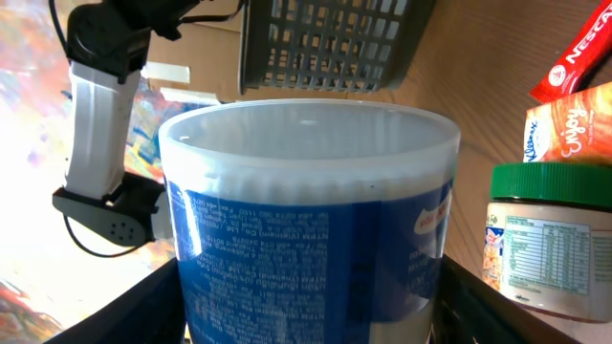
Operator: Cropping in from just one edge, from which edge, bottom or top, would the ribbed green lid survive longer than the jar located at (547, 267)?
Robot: bottom
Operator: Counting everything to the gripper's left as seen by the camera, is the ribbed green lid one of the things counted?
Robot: no
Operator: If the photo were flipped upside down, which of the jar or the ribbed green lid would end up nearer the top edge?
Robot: the jar
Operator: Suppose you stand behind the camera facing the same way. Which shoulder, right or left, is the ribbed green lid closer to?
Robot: right
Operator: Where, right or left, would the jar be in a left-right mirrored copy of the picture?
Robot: left
